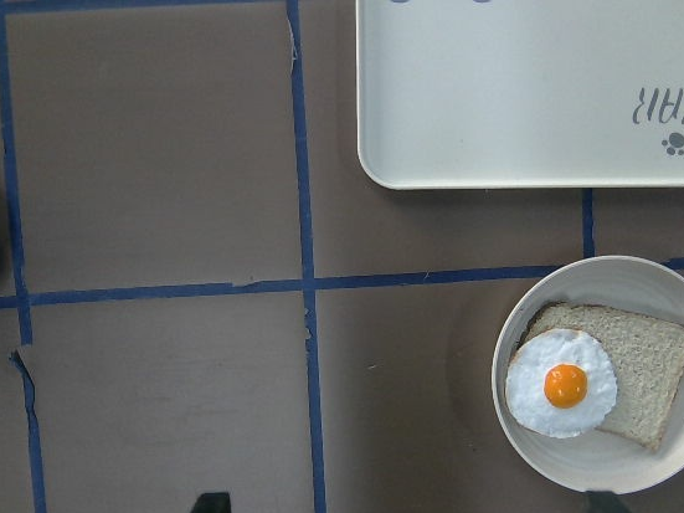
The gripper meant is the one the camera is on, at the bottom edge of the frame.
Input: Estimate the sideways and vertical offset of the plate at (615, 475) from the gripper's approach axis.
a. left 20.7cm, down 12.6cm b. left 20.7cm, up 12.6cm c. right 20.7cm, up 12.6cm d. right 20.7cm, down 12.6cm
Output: d
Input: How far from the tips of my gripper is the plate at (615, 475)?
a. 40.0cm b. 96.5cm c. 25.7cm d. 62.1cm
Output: a
